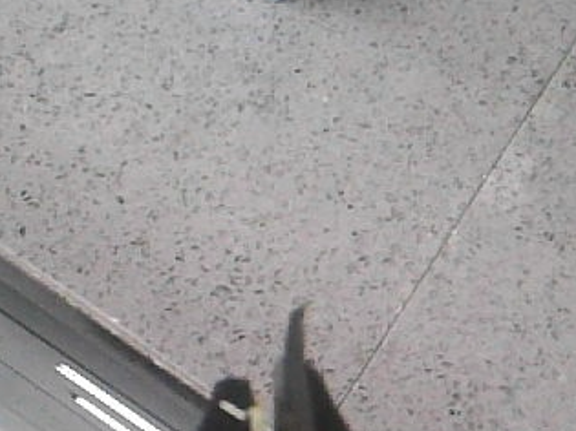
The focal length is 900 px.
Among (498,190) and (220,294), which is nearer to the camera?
(220,294)

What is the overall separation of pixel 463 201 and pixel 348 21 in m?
0.09

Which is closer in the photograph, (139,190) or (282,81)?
(139,190)

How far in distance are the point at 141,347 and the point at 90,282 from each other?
1.13 inches

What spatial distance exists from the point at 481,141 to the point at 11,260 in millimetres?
175

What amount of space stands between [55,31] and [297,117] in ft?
0.32

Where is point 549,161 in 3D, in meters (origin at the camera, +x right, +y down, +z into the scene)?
(0.096, -0.020, 0.337)

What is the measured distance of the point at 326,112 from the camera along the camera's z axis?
33.7cm

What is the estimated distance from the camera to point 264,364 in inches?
11.59

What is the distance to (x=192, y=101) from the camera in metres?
0.33

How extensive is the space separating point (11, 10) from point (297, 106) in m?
0.12

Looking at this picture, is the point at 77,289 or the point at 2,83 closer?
the point at 77,289

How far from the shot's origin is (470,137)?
338 mm

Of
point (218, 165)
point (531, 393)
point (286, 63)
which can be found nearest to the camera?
point (531, 393)

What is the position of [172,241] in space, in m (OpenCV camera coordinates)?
(-0.040, 0.009, 0.309)

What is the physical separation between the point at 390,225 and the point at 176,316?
3.23 inches

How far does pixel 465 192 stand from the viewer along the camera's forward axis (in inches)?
12.91

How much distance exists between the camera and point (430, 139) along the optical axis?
1.102ft

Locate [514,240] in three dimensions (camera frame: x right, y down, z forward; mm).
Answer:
(80, 9, 322)

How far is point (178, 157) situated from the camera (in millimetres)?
323

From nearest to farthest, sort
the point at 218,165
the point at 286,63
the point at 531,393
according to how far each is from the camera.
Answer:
1. the point at 531,393
2. the point at 218,165
3. the point at 286,63

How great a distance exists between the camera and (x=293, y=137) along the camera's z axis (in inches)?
13.03

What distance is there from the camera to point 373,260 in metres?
0.31
